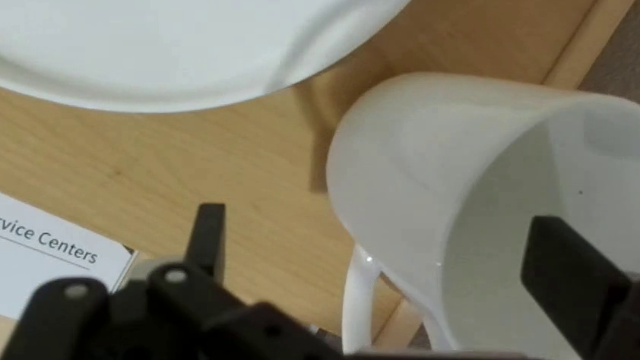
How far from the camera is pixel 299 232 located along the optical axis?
25.4 centimetres

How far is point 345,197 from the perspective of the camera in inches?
8.64

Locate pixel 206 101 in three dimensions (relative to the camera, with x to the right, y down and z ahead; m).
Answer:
(-0.042, -0.029, 0.203)

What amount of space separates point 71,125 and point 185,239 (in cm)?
6.6

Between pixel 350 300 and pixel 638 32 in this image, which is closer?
pixel 350 300

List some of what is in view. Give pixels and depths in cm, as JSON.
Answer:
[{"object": "mug", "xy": [416, 153], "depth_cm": 18.4}]

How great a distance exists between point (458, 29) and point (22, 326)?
214mm

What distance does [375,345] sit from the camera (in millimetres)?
294

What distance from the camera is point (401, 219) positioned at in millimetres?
181

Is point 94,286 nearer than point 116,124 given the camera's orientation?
Yes

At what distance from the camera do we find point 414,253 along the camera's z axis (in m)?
0.174

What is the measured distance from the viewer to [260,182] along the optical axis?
0.781 feet

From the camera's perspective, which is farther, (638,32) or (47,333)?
(638,32)

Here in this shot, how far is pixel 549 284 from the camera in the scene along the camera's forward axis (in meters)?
0.152

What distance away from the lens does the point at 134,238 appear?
0.225 meters

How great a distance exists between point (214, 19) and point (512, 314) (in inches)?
5.84

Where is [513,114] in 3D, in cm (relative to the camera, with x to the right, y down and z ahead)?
(5.6, -1.9, 16.7)

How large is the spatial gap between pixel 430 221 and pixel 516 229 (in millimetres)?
67
